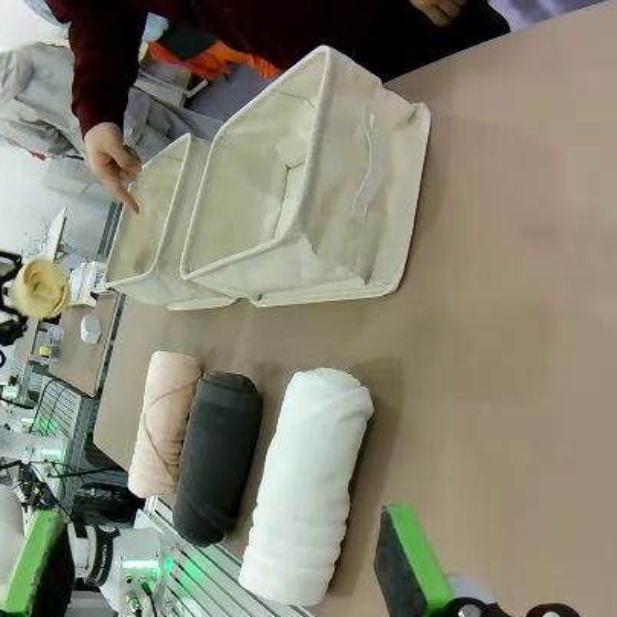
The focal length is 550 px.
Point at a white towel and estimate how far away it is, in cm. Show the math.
Position in the image: (327, 408)
Edges: (281, 602), (333, 370)
Span in the image = sqrt((333 - 281)**2 + (602 - 370)**2) = 238 px
Actual span ~ 21.3 cm
Depth = focal length * actual span / span in the image = 550 * 21.3 / 238 = 49.2 cm
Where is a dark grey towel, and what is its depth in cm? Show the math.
Position in the image: (225, 413)
Edges: (198, 545), (234, 374)
Span in the image = sqrt((234 - 198)**2 + (545 - 374)**2) = 175 px
Actual span ~ 20.9 cm
Depth = focal length * actual span / span in the image = 550 * 20.9 / 175 = 65.7 cm
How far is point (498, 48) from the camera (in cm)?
44.5
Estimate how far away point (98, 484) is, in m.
2.276
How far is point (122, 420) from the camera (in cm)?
111.1
